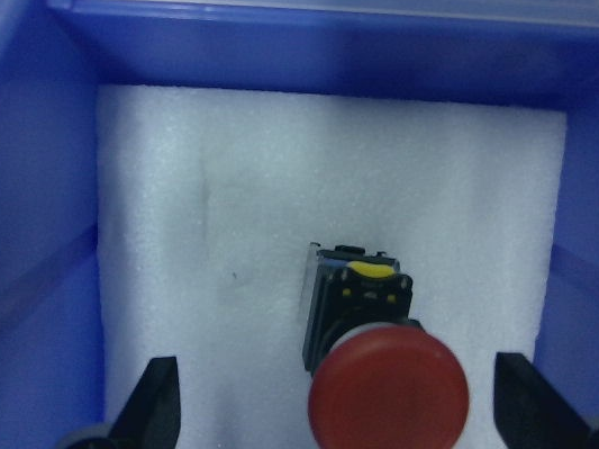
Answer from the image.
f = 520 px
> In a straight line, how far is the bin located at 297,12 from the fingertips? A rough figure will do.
about 4 in
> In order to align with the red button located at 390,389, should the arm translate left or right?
right
